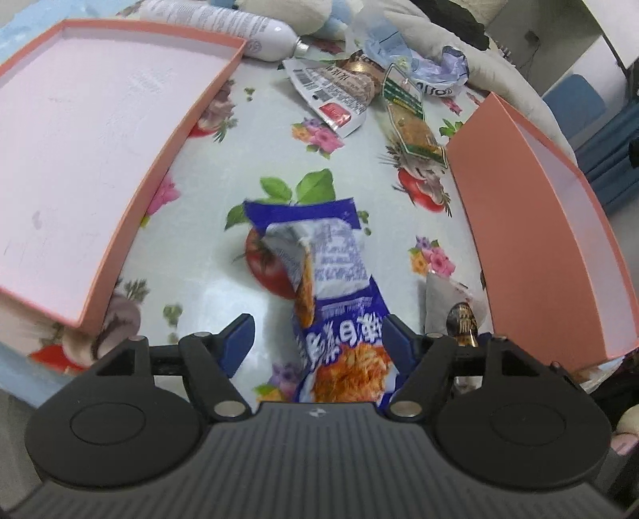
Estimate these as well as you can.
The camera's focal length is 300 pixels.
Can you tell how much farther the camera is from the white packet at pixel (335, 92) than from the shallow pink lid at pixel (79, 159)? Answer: It's 14.5 cm farther away.
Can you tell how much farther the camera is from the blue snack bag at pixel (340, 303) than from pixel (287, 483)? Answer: It's 15.5 cm farther away.
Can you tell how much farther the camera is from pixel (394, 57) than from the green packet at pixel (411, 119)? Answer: It's 8.5 cm farther away.
